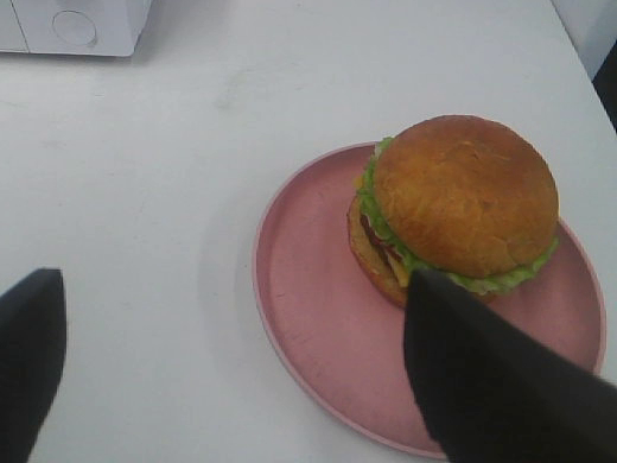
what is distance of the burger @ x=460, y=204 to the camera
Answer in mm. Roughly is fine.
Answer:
306 millimeters
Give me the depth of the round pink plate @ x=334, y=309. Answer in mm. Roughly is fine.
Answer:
369 millimeters
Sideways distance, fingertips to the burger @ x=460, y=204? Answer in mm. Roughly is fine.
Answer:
right: 118 millimeters
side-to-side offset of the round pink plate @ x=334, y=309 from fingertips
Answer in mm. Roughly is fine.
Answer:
right: 64 millimeters
